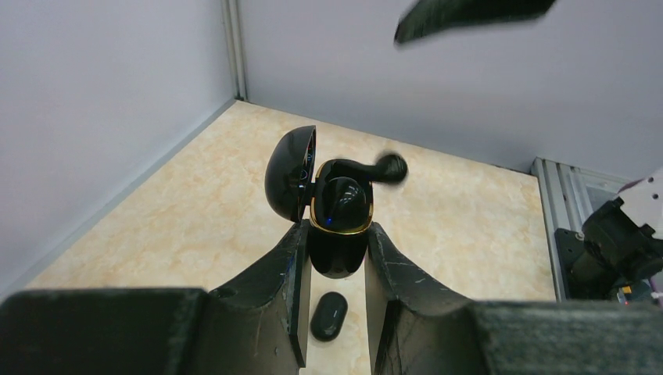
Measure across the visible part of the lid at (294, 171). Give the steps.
True size ≈ 1.6 cm
Edges: (267, 168), (311, 174)
Size in the image = √((311 − 267)² + (174 − 168)²) = 44 px
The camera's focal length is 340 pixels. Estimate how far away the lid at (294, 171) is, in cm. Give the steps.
Depth = focal length × true size / size in the image = 340 × 1.6 / 44 = 12.4 cm
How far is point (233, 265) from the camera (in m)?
0.495
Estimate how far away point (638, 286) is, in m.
0.516
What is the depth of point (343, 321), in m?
0.440
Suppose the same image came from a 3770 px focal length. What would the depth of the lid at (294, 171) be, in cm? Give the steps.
Depth = focal length × true size / size in the image = 3770 × 1.6 / 44 = 137.1 cm
